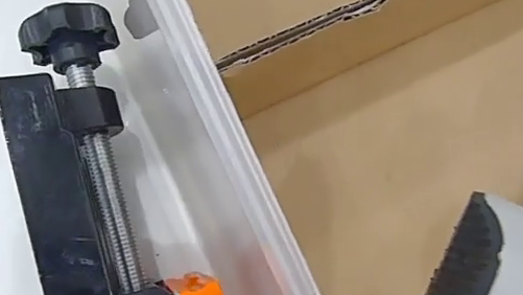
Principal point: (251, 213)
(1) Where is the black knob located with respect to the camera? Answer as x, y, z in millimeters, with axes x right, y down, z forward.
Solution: [-58, -57, 164]
